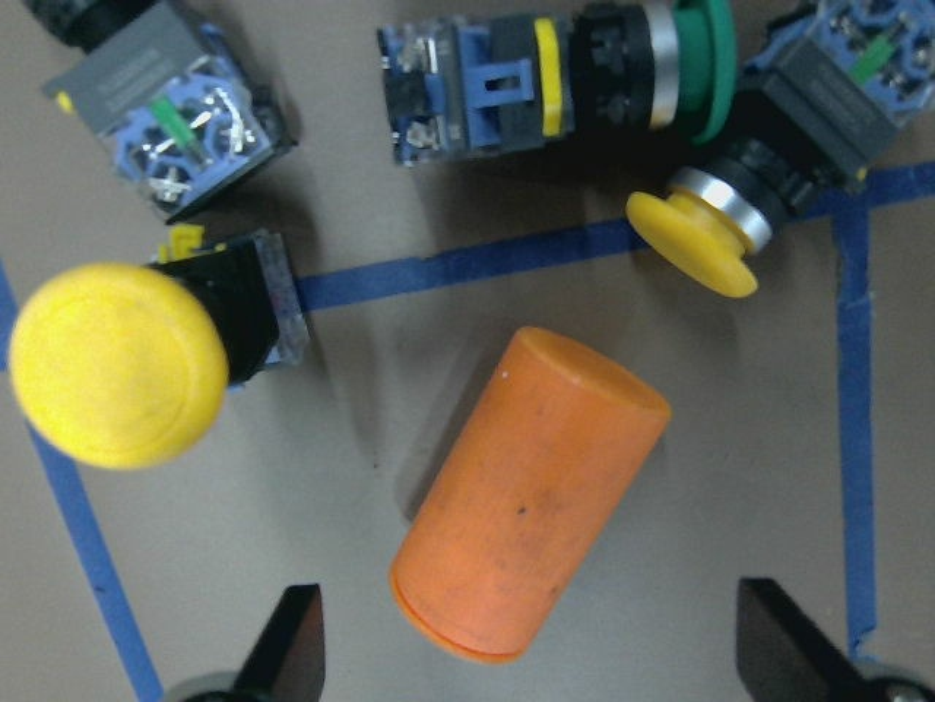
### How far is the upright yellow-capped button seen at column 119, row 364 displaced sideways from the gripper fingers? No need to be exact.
Left 3 in.

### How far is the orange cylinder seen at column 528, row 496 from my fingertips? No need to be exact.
About 1 in.

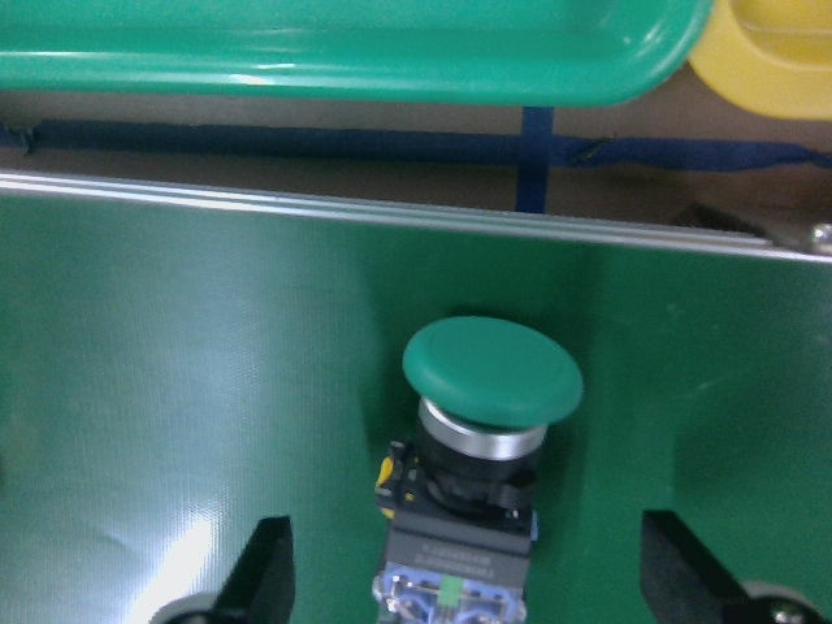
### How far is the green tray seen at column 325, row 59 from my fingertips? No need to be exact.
About 5 in.

